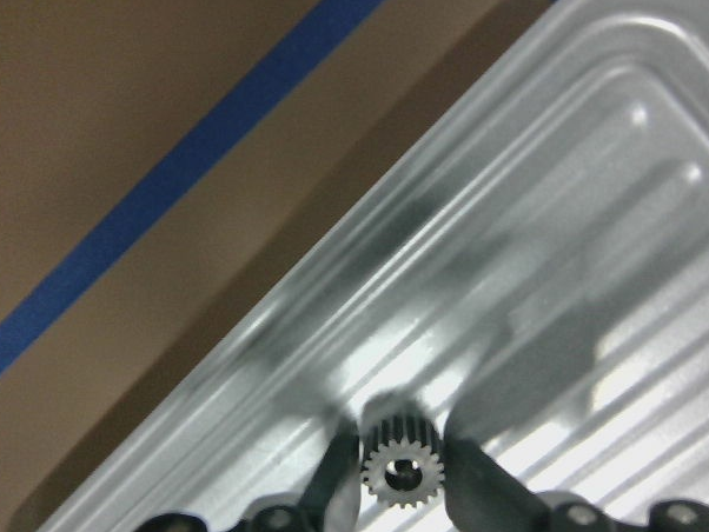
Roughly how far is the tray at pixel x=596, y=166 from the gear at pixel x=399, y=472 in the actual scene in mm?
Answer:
91 millimeters
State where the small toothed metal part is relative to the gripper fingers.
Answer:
Between the gripper fingers.
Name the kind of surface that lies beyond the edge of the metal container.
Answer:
A brown surface with a blue stripe.
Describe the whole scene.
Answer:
A dark two-fingered gripper is positioned around a small silver gear over a shiny, ridged metal tray. The tray sits beside a brown surface crossed by a diagonal blue stripe. The image is somewhat blurry.
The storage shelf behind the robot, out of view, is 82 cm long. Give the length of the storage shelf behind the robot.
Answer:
The storage shelf is 82 cm long.
